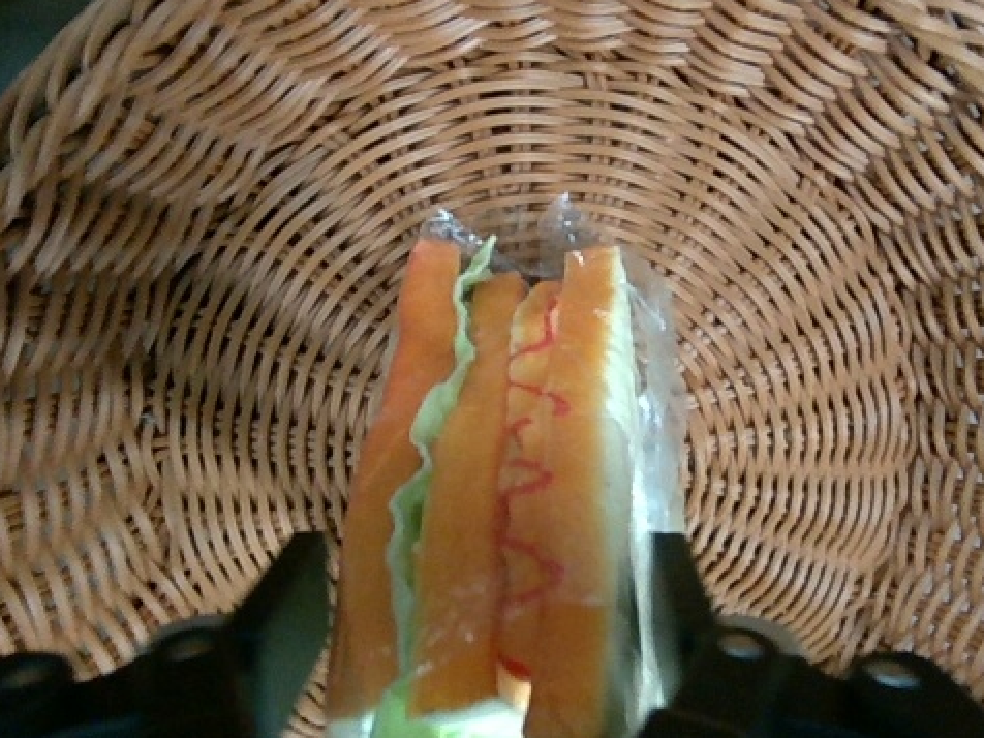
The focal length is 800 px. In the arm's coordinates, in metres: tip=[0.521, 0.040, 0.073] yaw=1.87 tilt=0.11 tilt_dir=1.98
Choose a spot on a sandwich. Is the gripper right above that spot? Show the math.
Sandwich: pixel (507, 530)
Where the gripper would land: (494, 569)
Error right in the image: about 0.001 m
Error up in the image: about 0.024 m
Image right, in the arm's axes = (cos(yaw), sin(yaw)) = (cos(1.87), sin(1.87)) = (-0.295, 0.956)
Image up, in the arm's axes = (-sin(yaw), cos(yaw)) = (-0.956, -0.295)
Move = error right * image right + error up * image up = 0.001 * (-0.295, 0.956) + 0.024 * (-0.956, -0.295) = (-0.023, -0.006) m
Target = tip + move = (0.521, 0.040) + (-0.023, -0.006) = (0.498, 0.034) m
Distance to move = sqrt((-0.023)^2 + (-0.006)^2) = 0.024 m
Lined up (within 0.02 m)? 0.024 >= 0.02, so no
